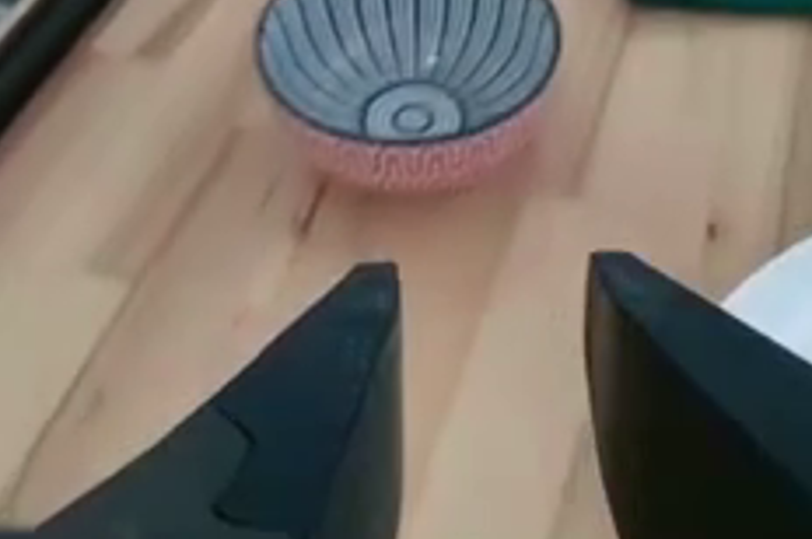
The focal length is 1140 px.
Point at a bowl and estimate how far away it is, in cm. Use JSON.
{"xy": [407, 40], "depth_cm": 48.6}
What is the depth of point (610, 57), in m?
0.514
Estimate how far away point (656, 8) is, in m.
0.536
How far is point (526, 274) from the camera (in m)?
0.430
